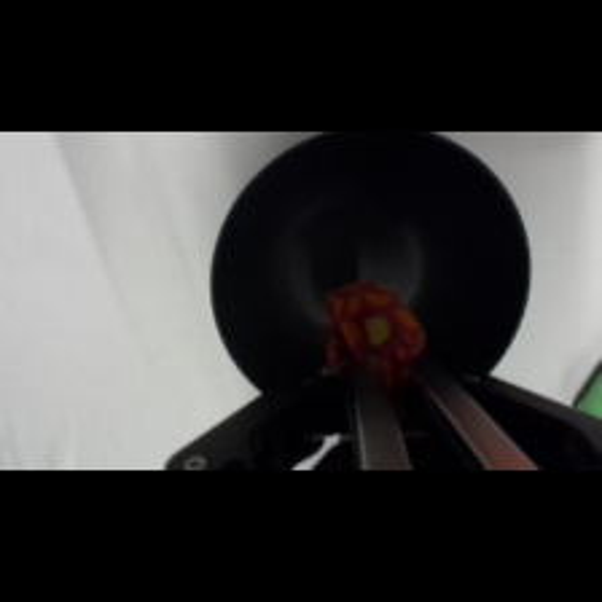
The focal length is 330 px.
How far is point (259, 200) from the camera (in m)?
0.182
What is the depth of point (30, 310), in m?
0.258
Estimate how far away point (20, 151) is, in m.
0.225
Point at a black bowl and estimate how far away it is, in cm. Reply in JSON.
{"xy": [270, 296], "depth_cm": 23.0}
